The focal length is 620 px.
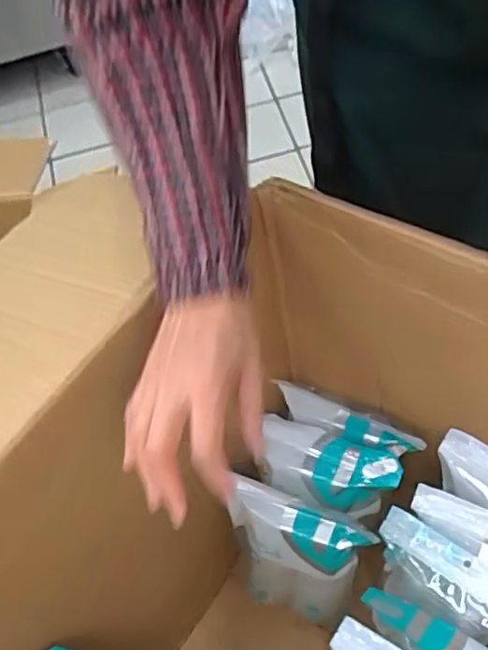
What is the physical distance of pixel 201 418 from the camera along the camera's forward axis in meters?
0.421

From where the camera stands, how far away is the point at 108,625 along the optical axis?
62.1 cm

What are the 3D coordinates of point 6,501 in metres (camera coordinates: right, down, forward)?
(-0.172, 0.130, 0.458)

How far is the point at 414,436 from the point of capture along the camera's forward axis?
2.241ft

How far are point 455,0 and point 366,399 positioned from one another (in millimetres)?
398

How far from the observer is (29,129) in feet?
6.788

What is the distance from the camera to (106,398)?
1.680ft

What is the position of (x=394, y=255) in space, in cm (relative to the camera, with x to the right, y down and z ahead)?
(13.1, -5.7, 54.7)

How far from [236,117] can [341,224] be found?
0.446 ft

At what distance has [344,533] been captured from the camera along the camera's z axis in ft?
2.102

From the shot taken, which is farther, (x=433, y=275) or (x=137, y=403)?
(x=433, y=275)

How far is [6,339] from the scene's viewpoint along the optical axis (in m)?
0.625

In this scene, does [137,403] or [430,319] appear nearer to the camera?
[137,403]

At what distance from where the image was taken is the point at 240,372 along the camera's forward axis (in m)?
0.444

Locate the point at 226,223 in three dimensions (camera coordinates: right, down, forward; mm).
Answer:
(-9, -64, 452)

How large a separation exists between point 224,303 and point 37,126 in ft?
5.960

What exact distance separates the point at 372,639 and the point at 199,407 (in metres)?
0.321

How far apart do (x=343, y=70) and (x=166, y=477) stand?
0.377 m

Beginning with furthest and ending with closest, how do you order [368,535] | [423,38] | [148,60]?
[368,535] → [423,38] → [148,60]

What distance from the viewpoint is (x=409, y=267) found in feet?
1.790

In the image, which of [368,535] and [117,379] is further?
[368,535]

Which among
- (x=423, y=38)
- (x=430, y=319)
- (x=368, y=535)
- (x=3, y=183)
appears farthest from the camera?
(x=3, y=183)

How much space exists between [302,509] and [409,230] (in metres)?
0.318
